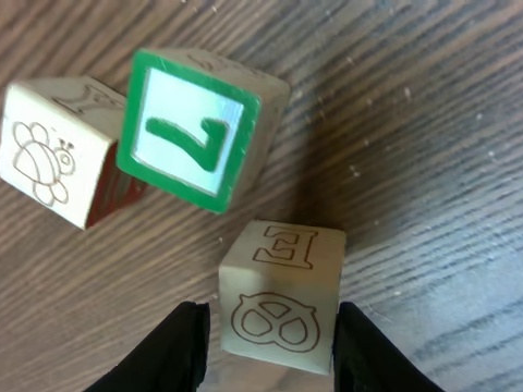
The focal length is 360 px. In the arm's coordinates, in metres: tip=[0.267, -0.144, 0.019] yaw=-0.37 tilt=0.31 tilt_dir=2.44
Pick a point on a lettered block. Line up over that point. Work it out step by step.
Lettered block: pixel (282, 293)
Going straight down, the gripper lands at: (255, 321)
Error right in the image ≈ 0.007 m
Error up in the image ≈ 0.011 m
Image right, in the arm's axes = (cos(yaw), sin(yaw)) = (cos(-0.37), sin(-0.37)) = (0.932, -0.362)
Image up, in the arm's axes = (-sin(yaw), cos(yaw)) = (0.362, 0.932)
Move = error right × image right + error up × image up = 0.007 × (0.932, -0.362) + 0.011 × (0.362, 0.932) = (0.011, 0.008) m
New position = tip + move = (0.267, -0.144) + (0.011, 0.008) = (0.278, -0.136) m
Distance to move = √(0.011² + 0.008²) = 0.014 m
Already lined up (within 0.02 m)? 0.014 < 0.02, so yes
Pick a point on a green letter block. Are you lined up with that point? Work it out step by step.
Green letter block: pixel (224, 163)
Going straight down, the gripper lands at: (255, 321)
Error right in the image ≈ -0.007 m
Error up in the image ≈ 0.045 m
Image right, in the arm's axes = (cos(yaw), sin(yaw)) = (cos(-0.37), sin(-0.37)) = (0.932, -0.362)
Image up, in the arm's axes = (-sin(yaw), cos(yaw)) = (0.362, 0.932)
Move = error right × image right + error up × image up = -0.007 × (0.932, -0.362) + 0.045 × (0.362, 0.932) = (0.010, 0.044) m
New position = tip + move = (0.267, -0.144) + (0.010, 0.044) = (0.277, -0.100) m
Distance to move = √(0.010² + 0.044²) = 0.045 m
Lined up (within 0.02 m)? 0.045 ≥ 0.02, so no
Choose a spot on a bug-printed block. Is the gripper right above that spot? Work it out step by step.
Bug-printed block: pixel (46, 158)
Going straight down, the gripper lands at: (255, 321)
Error right in the image ≈ -0.056 m
Error up in the image ≈ 0.042 m
Image right, in the arm's axes = (cos(yaw), sin(yaw)) = (cos(-0.37), sin(-0.37)) = (0.932, -0.362)
Image up, in the arm's axes = (-sin(yaw), cos(yaw)) = (0.362, 0.932)
Move = error right × image right + error up × image up = -0.056 × (0.932, -0.362) + 0.042 × (0.362, 0.932) = (-0.037, 0.059) m
New position = tip + move = (0.267, -0.144) + (-0.037, 0.059) = (0.230, -0.085) m
Distance to move = √((-0.037)² + 0.059²) = 0.070 m
Lined up (within 0.02 m)? 0.070 ≥ 0.02, so no
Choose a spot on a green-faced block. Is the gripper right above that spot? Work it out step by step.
Green-faced block: pixel (185, 129)
Going straight down, the gripper lands at: (255, 321)
Error right in the image ≈ -0.016 m
Error up in the image ≈ 0.052 m
Image right, in the arm's axes = (cos(yaw), sin(yaw)) = (cos(-0.37), sin(-0.37)) = (0.932, -0.362)
Image up, in the arm's axes = (-sin(yaw), cos(yaw)) = (0.362, 0.932)
Move = error right × image right + error up × image up = -0.016 × (0.932, -0.362) + 0.052 × (0.362, 0.932) = (0.004, 0.054) m
New position = tip + move = (0.267, -0.144) + (0.004, 0.054) = (0.271, -0.090) m
Distance to move = √(0.004² + 0.054²) = 0.054 m
Lined up (within 0.02 m)? 0.054 ≥ 0.02, so no
